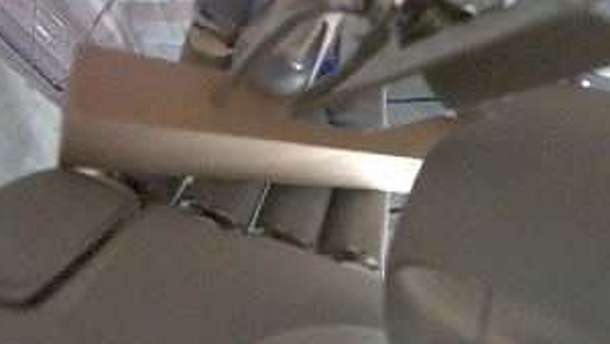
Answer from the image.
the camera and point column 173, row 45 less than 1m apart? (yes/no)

yes

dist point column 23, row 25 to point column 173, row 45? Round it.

0.21m

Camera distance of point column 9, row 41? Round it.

0.65m

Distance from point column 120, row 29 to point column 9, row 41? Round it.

0.16m

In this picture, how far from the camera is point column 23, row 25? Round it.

0.63m

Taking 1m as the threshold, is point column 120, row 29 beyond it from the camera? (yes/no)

no

